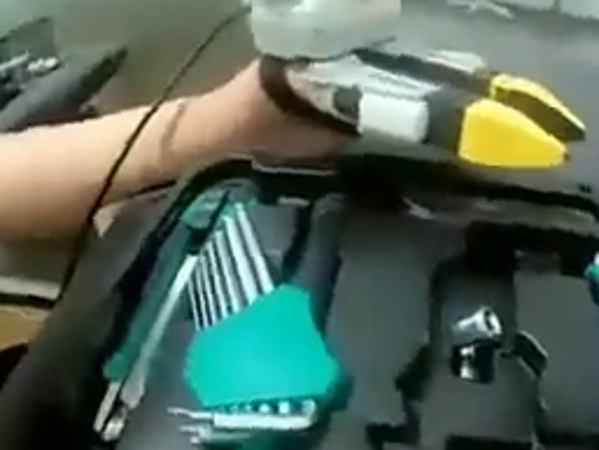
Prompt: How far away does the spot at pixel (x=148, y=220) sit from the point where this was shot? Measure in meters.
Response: Around 0.260 meters.

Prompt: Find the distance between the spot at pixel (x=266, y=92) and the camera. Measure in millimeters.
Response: That's 303 millimeters.

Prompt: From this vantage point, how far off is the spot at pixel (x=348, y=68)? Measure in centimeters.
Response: Maybe 25.3 centimeters.

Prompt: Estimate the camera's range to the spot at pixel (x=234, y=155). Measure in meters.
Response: Roughly 0.305 meters.

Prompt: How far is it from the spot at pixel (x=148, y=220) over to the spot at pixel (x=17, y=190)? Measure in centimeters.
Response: Roughly 16.6 centimeters in a straight line.

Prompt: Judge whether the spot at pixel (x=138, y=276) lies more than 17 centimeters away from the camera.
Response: Yes.

